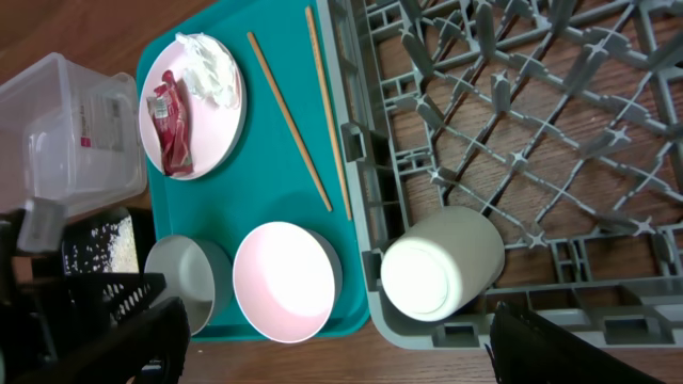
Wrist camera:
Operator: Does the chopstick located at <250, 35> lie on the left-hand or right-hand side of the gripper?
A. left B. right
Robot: A
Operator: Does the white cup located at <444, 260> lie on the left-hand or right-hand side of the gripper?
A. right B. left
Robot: A
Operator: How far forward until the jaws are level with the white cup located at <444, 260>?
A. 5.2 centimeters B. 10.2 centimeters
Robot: B
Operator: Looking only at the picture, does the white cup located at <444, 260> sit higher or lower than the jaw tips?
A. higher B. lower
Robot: A
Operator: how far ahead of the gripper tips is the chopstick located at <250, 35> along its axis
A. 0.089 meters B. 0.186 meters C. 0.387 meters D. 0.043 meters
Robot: C
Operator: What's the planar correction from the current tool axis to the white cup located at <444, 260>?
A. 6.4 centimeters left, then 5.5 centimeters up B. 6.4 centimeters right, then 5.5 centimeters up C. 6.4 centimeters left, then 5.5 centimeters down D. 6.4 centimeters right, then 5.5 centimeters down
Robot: D
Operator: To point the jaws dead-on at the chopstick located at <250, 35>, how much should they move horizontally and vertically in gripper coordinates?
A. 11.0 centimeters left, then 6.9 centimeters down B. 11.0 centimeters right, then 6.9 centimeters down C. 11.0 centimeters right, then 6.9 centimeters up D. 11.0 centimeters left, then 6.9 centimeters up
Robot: D
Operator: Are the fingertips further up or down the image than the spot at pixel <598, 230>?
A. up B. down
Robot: B
